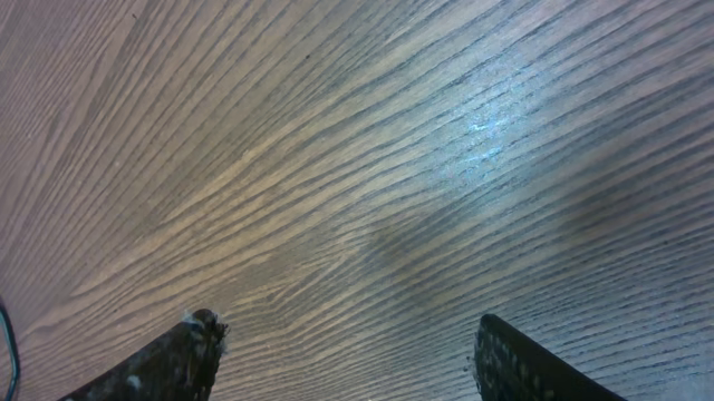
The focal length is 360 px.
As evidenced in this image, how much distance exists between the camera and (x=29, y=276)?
12.51 inches

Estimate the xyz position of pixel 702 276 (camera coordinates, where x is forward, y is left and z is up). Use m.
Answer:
(0.116, -0.113, -0.025)

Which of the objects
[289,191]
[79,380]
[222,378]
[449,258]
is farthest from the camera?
[79,380]

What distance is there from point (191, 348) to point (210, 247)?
0.489ft

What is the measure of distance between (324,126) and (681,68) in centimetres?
13.1

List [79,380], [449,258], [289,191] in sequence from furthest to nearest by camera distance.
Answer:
1. [79,380]
2. [289,191]
3. [449,258]

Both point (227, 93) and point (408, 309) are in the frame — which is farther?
point (227, 93)

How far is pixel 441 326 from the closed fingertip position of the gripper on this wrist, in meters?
0.076

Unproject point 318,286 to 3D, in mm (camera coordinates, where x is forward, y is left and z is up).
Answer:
(183, 18, -45)

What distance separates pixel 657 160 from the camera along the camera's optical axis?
118mm

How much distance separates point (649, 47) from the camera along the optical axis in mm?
115

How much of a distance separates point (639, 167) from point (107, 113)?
29.4 cm

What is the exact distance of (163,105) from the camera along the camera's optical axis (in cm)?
21.8

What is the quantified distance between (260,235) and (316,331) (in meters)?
0.059

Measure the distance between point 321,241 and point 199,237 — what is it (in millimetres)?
86

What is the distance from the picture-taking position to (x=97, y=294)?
27.4cm

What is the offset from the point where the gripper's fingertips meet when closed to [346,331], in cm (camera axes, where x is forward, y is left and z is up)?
(8.4, 0.3, -3.1)

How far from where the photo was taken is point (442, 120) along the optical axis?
147 mm

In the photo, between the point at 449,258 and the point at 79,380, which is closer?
the point at 449,258

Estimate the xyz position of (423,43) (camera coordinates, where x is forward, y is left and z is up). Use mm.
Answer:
(147, -28, 63)

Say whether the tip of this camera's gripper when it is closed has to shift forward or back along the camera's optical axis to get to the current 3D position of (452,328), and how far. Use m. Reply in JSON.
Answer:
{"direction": "forward", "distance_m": 0.060}

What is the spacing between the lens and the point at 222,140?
0.200 meters

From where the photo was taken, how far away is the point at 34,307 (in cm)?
32.2

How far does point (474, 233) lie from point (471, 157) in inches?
1.21

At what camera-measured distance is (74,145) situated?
0.265m

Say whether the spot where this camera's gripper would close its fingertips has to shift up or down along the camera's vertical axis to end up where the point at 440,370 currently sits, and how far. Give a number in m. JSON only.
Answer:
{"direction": "down", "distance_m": 0.041}

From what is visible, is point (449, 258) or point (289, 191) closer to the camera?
point (449, 258)
